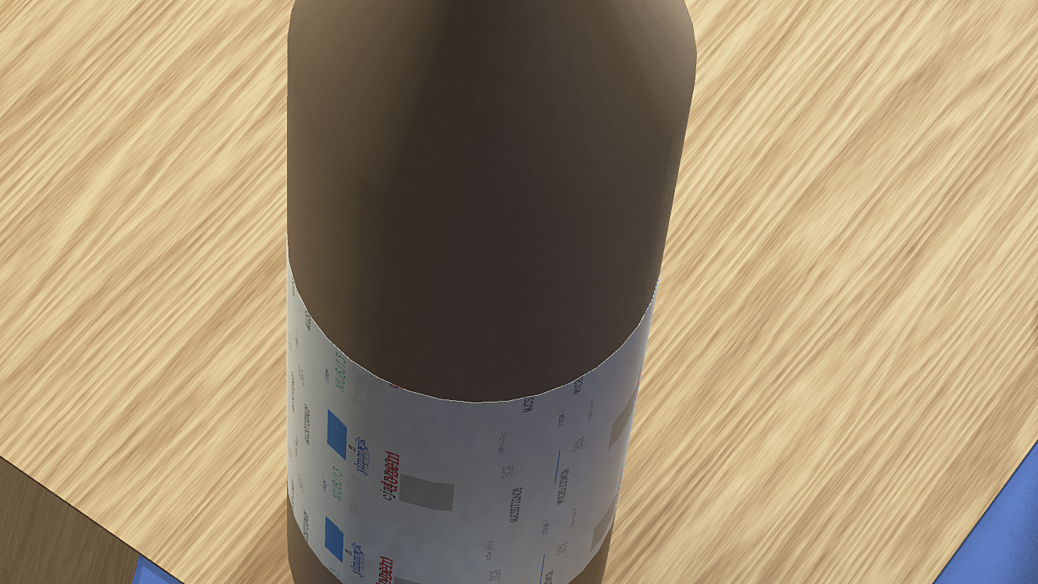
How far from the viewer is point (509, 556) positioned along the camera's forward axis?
2.688 feet

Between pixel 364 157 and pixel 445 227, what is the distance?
0.022m

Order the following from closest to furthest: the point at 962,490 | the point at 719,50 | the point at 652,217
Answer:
the point at 652,217, the point at 962,490, the point at 719,50

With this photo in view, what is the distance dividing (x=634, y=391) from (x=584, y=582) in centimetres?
8.5

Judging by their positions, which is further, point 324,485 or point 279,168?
point 279,168

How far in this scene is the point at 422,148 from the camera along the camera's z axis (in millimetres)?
677

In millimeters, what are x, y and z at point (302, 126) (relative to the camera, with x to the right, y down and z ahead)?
(-46, -35, 701)

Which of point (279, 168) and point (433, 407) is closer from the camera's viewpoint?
point (433, 407)

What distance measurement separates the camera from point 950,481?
3.029ft

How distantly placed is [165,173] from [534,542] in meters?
0.203

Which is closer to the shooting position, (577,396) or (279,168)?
(577,396)

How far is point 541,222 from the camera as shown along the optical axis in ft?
2.253

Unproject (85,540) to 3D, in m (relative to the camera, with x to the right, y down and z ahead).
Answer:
(-0.240, 0.138, 1.824)

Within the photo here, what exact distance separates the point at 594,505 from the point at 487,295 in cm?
13.1

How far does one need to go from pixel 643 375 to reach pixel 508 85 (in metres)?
0.278

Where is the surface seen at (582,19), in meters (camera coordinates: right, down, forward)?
(0.013, -0.055, 0.666)

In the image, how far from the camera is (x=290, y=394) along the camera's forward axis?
2.674 ft

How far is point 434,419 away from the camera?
75.7cm

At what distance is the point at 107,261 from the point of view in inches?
37.16

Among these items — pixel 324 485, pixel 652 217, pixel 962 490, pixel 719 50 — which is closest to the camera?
pixel 652 217

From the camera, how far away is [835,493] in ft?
3.015

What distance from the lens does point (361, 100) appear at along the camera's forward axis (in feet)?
2.233

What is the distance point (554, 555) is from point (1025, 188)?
0.224m
